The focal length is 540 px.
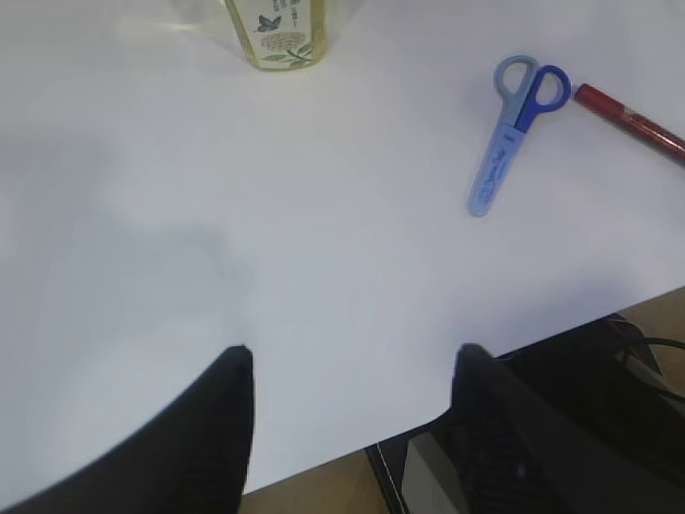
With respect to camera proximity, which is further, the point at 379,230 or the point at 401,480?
the point at 401,480

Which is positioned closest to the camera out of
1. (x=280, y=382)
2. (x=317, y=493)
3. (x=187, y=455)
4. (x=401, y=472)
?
(x=187, y=455)

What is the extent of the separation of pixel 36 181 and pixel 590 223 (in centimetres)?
39.2

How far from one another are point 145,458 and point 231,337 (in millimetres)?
306

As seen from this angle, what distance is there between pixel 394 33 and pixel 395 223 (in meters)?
0.140

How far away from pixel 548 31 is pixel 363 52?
0.447 feet

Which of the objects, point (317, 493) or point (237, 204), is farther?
point (317, 493)

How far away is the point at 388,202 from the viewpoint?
0.385 m

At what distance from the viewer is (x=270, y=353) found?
376 millimetres

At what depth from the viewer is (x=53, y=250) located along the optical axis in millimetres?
379

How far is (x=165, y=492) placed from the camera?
6.8 centimetres

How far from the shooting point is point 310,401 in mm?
375

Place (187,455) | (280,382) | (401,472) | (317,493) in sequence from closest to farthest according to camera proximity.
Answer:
1. (187,455)
2. (280,382)
3. (401,472)
4. (317,493)

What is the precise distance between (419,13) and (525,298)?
22.0 cm

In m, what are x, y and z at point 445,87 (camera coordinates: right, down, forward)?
(0.075, -0.124, 0.391)

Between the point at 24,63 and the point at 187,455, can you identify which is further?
the point at 24,63

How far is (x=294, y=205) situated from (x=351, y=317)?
0.292 feet

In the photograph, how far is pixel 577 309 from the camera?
0.381 meters

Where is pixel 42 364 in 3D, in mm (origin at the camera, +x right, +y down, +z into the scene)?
(-204, 73, 374)

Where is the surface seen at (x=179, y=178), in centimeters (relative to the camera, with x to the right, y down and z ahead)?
(-11.6, -5.6, 38.4)

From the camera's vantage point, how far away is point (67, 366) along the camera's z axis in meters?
0.374

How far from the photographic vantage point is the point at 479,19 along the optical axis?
1.293ft

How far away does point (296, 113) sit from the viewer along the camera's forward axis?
1.273ft
